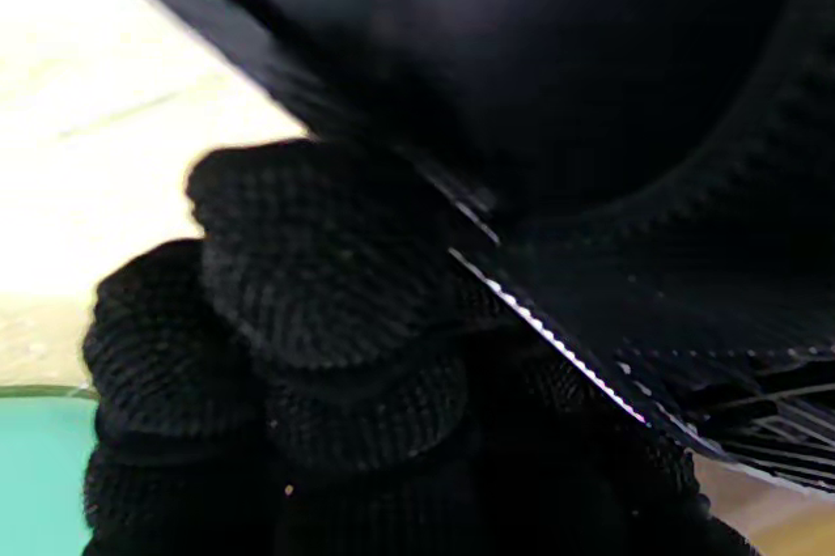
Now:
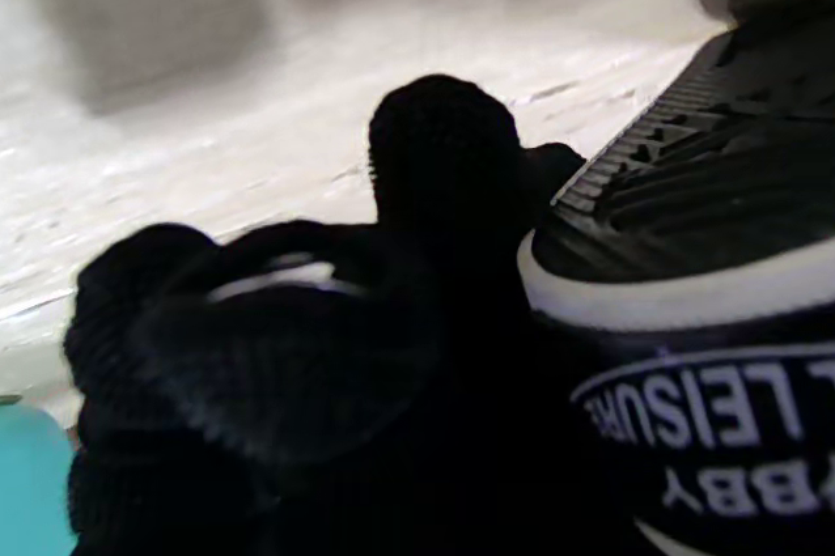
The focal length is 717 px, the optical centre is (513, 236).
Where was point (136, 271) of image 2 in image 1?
on the gripper
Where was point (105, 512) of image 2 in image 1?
on the gripper
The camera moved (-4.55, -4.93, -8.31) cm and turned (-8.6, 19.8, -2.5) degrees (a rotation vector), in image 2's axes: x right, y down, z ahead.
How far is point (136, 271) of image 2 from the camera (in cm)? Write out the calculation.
Same point in image 1: it moves with the camera, so can't triangulate
Depth ≈ 8.4 cm
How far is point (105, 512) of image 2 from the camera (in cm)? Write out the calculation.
Same point in image 1: it moves with the camera, so can't triangulate
Depth ≈ 8.6 cm
